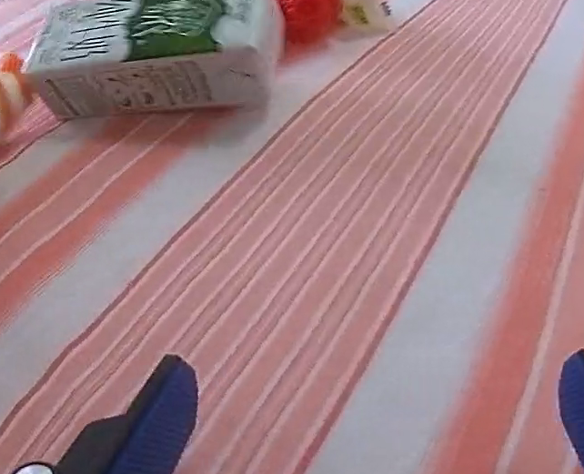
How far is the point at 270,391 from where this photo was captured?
0.150 meters

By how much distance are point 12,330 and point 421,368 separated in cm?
13.2

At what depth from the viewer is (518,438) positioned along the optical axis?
0.430 ft

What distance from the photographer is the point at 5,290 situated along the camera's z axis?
18.3 centimetres

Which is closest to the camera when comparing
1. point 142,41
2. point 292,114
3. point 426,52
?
point 142,41

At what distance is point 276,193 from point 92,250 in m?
0.072

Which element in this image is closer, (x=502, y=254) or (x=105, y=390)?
(x=105, y=390)

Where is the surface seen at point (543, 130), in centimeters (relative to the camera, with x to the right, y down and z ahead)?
(11.1, -4.8, 22.8)

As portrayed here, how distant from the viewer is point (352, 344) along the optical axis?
0.521ft

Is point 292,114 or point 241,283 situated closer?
point 241,283

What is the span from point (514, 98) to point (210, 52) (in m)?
0.143

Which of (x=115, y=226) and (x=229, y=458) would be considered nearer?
(x=229, y=458)

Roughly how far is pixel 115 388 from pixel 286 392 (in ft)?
0.163

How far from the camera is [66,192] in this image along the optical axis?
220 millimetres

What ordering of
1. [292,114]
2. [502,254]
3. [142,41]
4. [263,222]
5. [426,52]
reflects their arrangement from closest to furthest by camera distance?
[502,254]
[263,222]
[142,41]
[292,114]
[426,52]

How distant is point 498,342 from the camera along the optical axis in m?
0.153

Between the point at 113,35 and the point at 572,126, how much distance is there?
0.211m

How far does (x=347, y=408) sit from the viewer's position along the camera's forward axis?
5.65 inches

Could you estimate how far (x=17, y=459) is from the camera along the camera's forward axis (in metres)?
0.137

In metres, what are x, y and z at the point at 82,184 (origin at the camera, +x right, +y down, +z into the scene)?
(-0.088, -0.021, 0.222)

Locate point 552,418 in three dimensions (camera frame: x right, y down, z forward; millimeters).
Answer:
(69, 50, 133)

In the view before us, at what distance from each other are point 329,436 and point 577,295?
91 mm

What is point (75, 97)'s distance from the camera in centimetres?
24.5
